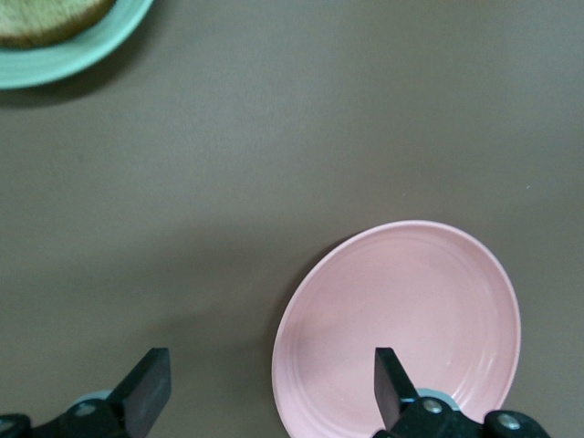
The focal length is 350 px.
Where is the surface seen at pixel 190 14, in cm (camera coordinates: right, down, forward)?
(-6.7, -13.4, 22.5)

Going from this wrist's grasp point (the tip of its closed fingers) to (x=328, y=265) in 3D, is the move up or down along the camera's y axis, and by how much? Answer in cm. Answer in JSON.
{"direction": "up", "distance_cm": 3.2}

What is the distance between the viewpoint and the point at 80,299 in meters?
0.227

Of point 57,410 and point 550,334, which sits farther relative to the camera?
point 550,334

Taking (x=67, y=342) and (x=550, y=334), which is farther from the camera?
(x=550, y=334)

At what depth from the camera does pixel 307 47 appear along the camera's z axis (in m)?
0.244

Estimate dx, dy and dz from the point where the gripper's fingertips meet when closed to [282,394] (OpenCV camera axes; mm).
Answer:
(2, 57, 80)

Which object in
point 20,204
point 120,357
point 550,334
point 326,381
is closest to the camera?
point 20,204

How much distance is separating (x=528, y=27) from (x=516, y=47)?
0.019 m

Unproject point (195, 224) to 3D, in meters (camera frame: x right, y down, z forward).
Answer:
(-0.067, 0.001, 0.239)

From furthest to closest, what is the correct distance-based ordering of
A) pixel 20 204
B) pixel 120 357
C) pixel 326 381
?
pixel 326 381, pixel 120 357, pixel 20 204

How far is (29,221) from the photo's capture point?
21.6 centimetres

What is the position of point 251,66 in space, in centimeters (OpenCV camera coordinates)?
(-2.9, -10.5, 23.7)

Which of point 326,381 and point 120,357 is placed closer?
point 120,357

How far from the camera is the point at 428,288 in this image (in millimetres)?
281

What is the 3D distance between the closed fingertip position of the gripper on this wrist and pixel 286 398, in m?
0.105

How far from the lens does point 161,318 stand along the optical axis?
0.240 m

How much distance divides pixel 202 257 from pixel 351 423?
0.580 ft

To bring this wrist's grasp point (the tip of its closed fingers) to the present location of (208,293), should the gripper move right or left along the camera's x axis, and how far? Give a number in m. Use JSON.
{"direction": "left", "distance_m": 0.050}

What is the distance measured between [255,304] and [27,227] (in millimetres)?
152

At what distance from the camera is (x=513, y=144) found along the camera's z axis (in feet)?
0.947

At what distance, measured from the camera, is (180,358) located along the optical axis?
0.804ft

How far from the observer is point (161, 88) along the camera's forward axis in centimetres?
22.5

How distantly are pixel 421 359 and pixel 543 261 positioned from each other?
141 millimetres

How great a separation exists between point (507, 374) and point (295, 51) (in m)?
0.298

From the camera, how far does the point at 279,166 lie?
0.812 ft
